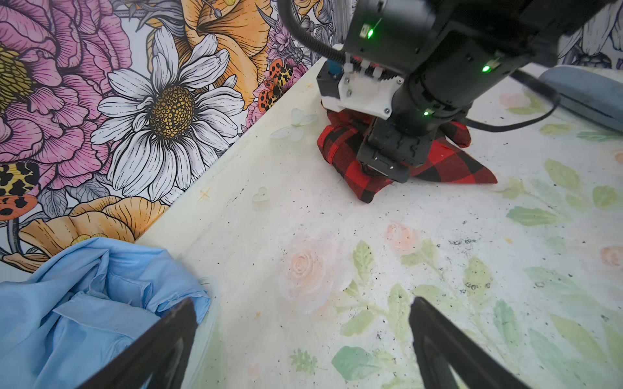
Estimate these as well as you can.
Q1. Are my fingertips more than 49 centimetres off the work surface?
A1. Nope

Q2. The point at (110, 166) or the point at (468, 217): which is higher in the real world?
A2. The point at (110, 166)

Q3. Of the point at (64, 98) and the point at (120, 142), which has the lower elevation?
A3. The point at (120, 142)

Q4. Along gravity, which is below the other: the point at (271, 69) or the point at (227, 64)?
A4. The point at (271, 69)

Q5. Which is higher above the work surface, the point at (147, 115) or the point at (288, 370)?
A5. The point at (147, 115)

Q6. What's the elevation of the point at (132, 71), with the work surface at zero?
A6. About 21.6 centimetres

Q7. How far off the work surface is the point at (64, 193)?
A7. About 13.7 centimetres

